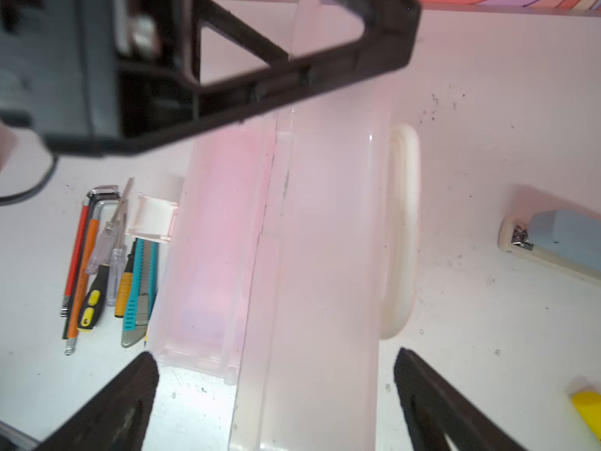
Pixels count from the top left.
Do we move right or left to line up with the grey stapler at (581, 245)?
right
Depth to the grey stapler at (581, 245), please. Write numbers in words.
twenty-five centimetres
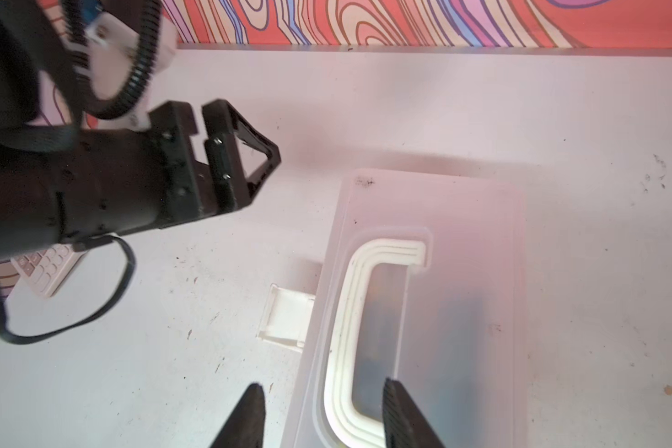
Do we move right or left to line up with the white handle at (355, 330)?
right
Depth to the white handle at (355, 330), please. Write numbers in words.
twenty-one centimetres
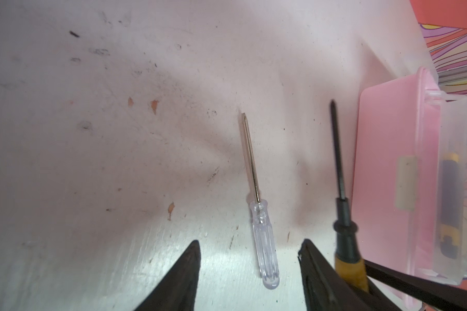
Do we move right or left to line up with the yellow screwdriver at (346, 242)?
right
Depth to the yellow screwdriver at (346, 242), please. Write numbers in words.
twelve centimetres
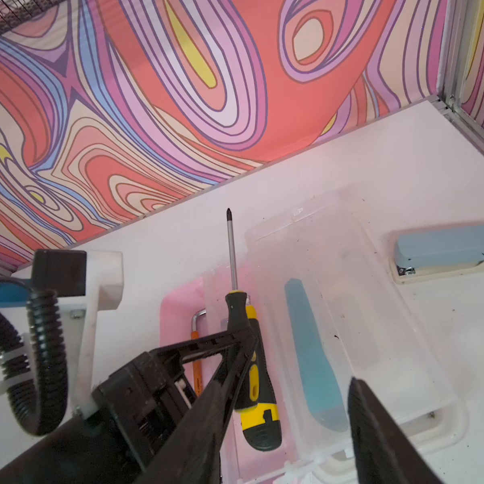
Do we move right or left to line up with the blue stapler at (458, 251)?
right
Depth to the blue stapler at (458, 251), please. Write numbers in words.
thirty-three centimetres
